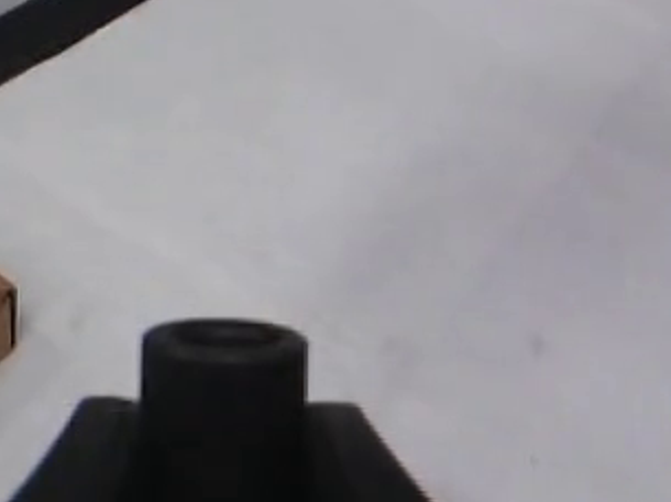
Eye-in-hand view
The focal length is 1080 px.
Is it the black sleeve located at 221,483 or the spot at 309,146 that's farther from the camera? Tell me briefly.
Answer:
The spot at 309,146 sits farther back.
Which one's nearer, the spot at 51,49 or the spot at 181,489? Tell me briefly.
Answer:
The spot at 181,489 is closer.
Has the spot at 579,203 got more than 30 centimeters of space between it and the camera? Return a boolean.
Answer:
True
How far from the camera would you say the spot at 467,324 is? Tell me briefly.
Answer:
About 55.9 centimeters from the camera.
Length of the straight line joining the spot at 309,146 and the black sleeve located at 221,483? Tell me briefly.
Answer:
~53.5 centimeters
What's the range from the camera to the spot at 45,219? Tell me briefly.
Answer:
Approximately 56.7 centimeters.
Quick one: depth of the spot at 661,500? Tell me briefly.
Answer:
About 50.5 centimeters.
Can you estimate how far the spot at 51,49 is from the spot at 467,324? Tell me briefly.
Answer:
Approximately 31.2 centimeters.
